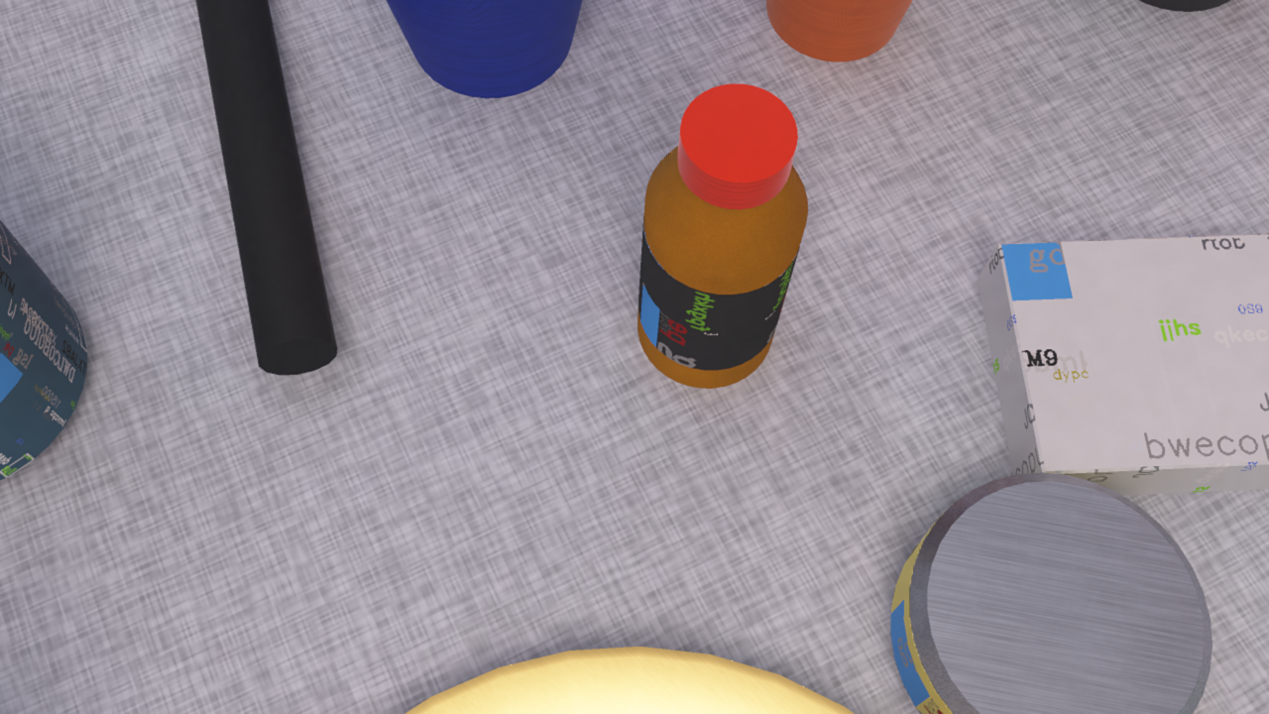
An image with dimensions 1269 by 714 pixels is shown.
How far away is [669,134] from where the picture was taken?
465 millimetres

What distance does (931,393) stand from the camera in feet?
1.400

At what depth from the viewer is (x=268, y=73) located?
44.5 centimetres

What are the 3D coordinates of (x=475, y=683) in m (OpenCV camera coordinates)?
(-0.045, 0.092, 0.366)

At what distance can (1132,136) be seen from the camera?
470mm

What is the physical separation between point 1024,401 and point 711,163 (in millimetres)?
140

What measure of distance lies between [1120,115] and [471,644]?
0.297 m

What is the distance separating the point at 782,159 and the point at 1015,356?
125mm

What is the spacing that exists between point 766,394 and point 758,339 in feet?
0.096

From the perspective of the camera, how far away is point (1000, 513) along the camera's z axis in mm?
374

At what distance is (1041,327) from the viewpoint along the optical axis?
0.408 m

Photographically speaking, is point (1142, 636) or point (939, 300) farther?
point (939, 300)

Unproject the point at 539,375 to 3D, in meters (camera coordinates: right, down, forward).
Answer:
(-0.031, 0.006, 0.426)

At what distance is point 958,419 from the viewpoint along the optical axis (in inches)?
16.66

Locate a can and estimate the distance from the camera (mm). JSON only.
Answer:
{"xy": [1050, 606], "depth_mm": 363}

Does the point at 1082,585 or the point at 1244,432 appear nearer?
the point at 1082,585

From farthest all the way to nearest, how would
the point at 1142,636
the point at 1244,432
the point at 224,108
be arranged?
the point at 224,108 → the point at 1244,432 → the point at 1142,636

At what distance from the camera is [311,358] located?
0.415m
